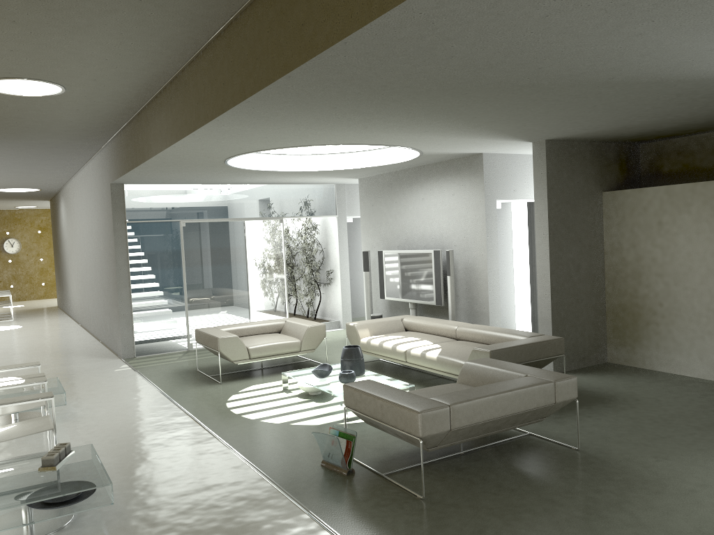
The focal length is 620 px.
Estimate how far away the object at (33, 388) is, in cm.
631.3
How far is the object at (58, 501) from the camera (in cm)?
381.7
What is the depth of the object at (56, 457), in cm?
412.3
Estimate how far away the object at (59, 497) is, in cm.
381.7
